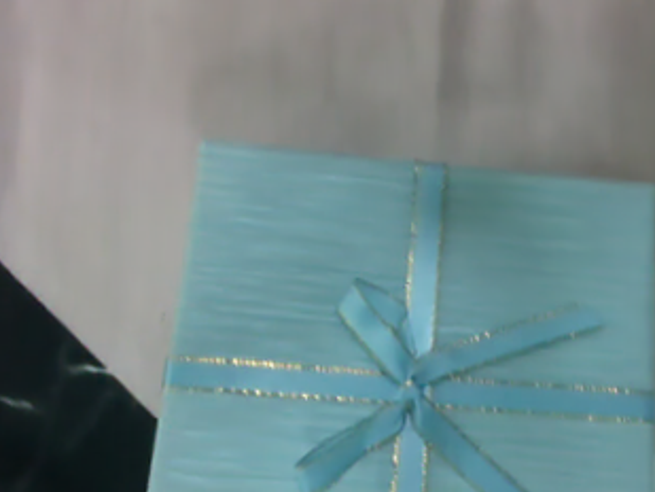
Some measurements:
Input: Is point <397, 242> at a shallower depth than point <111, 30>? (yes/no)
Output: yes
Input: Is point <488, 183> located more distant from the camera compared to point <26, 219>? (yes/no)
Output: no
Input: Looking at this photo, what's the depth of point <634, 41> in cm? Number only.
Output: 38.7
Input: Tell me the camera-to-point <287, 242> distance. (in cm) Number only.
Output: 30.4
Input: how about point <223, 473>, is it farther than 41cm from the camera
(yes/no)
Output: no
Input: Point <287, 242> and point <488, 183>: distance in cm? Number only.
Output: 6.8
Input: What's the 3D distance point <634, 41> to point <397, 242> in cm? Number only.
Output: 15.6
